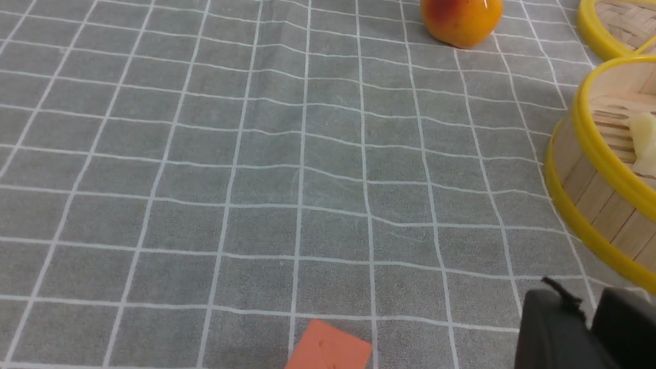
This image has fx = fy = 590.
Is the surface at (130,135) or is the surface at (374,25) the farther one from the camera? Tell me briefly. -> The surface at (374,25).
Please determine whether the surface at (237,118) is closer to the camera than the surface at (365,285). Yes or no? -> no
the depth at the surface at (95,263)? Tell me briefly. -> Estimated at 351 mm.
The surface at (365,285) and the surface at (425,156): distance? Tell me briefly. -> Looks like 139 mm.
Can you tell how far the surface at (599,117) is from the camera? Tell me briefly. -> Roughly 474 mm.
